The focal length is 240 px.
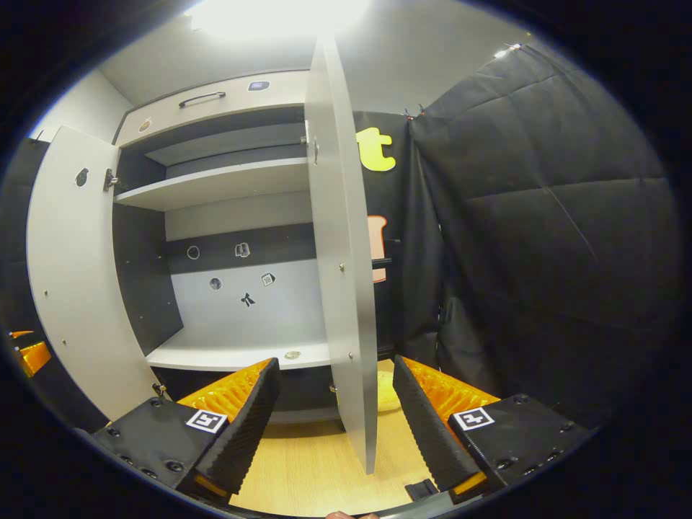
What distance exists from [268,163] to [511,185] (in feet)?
2.256

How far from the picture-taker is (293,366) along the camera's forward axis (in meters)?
0.403

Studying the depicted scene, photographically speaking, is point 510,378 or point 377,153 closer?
point 510,378

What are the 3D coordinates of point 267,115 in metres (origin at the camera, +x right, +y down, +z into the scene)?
(-0.165, -0.357, 0.389)

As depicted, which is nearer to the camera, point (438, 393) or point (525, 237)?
point (438, 393)

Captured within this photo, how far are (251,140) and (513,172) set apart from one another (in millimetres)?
787

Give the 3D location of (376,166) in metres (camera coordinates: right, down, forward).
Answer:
(0.148, -0.500, 1.003)

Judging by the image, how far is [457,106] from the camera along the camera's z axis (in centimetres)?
67.6

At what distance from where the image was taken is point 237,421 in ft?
0.212

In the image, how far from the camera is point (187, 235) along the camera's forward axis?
1.837 feet

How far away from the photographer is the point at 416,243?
3.391 ft

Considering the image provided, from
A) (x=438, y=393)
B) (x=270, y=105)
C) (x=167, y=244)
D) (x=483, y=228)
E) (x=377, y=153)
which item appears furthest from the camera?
(x=377, y=153)

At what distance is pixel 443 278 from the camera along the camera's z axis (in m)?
1.026

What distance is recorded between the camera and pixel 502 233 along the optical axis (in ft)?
2.077

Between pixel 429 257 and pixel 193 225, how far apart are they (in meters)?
0.964

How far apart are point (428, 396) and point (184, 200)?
0.613 metres

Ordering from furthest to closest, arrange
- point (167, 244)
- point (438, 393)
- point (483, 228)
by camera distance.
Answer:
point (483, 228)
point (167, 244)
point (438, 393)

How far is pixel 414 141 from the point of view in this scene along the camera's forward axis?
1045 millimetres

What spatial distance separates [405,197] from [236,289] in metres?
0.857

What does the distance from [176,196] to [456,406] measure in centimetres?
58.4

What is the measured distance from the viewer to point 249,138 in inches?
19.95

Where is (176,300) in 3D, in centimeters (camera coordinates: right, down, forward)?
(-50.7, 13.6, 54.8)
